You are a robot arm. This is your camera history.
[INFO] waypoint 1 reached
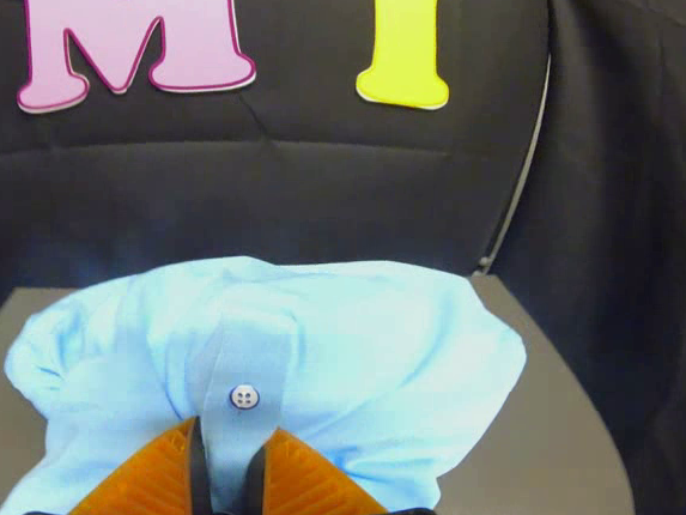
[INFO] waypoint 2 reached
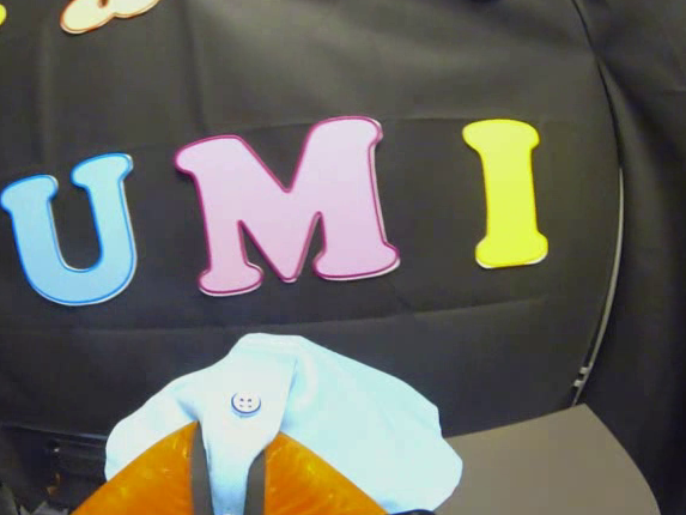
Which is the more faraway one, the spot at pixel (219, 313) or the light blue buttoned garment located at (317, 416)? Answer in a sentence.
Of the spot at pixel (219, 313) and the light blue buttoned garment located at (317, 416), the one with the larger depth is the spot at pixel (219, 313).
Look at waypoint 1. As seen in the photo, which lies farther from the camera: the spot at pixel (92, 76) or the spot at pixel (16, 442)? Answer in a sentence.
For the spot at pixel (92, 76) versus the spot at pixel (16, 442), the deeper object is the spot at pixel (92, 76).
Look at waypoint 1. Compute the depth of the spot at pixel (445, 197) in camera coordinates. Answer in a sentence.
The spot at pixel (445, 197) lies at roughly 70.1 centimeters from the camera.
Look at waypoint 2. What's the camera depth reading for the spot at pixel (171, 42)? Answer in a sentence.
The distance between the lens and the spot at pixel (171, 42) is 59.7 centimeters.
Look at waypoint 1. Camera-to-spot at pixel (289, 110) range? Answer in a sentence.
Judging by eye, the spot at pixel (289, 110) is 53.8 centimeters from the camera.
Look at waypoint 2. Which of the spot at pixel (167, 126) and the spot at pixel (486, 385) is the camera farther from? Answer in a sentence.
Measured from the camera, the farther of the spot at pixel (167, 126) and the spot at pixel (486, 385) is the spot at pixel (486, 385).
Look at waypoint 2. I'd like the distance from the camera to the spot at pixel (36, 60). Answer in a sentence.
Relative to the camera, the spot at pixel (36, 60) sits at a depth of 55.8 centimeters.
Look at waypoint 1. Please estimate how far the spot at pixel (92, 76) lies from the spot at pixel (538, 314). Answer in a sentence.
The vector from the spot at pixel (92, 76) to the spot at pixel (538, 314) has a length of 89.8 centimeters.
